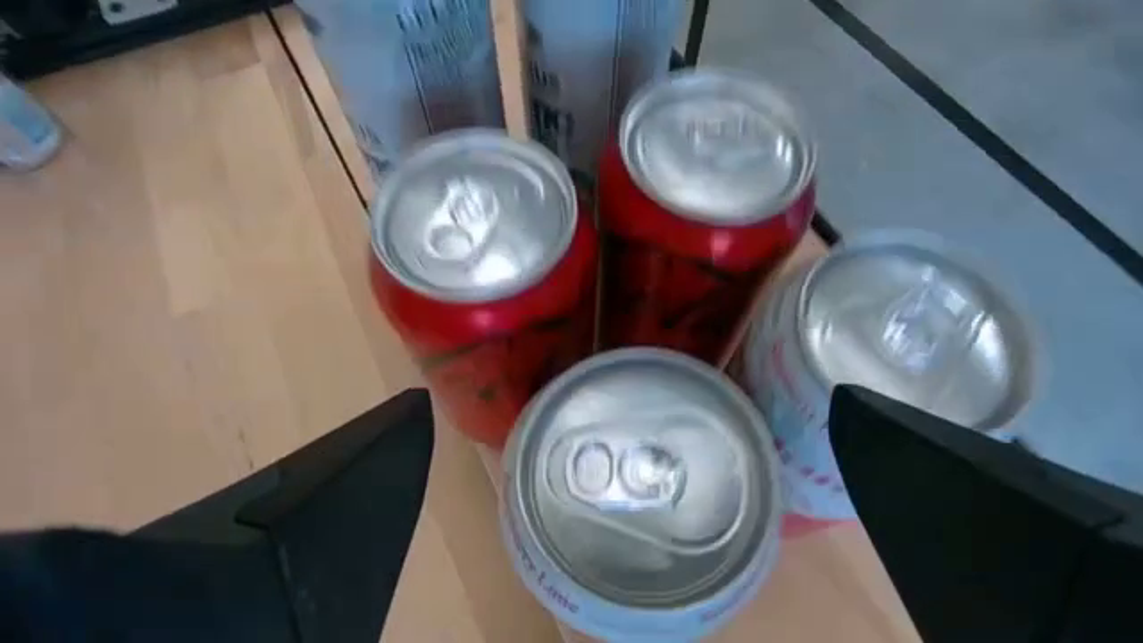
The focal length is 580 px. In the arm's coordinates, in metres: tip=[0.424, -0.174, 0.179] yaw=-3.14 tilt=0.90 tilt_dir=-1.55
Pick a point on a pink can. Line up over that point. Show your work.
Pink can: at (642, 486)
Going straight down, the gripper lands at: (623, 448)
Error right in the picture ≈ 0.004 m
Error up in the picture ≈ -0.008 m
Picture right, in the arm's axes = (cos(yaw), sin(yaw)) = (cos(-3.14), sin(-3.14)) = (-1.000, -0.002)
Picture up, in the arm's axes = (-sin(yaw), cos(yaw)) = (0.002, -1.000)
Move = error right * picture right + error up * picture up = 0.004 * (-1.000, -0.002) + (-0.008) * (0.002, -1.000) = (-0.004, 0.008) m
Goal = tip + move = (0.424, -0.174) + (-0.004, 0.008) = (0.420, -0.166) m
Distance to move = sqrt((-0.004)^2 + 0.008^2) = 0.009 m
Lined up before moving (within 0.02 m)? 0.009 < 0.02, so yes
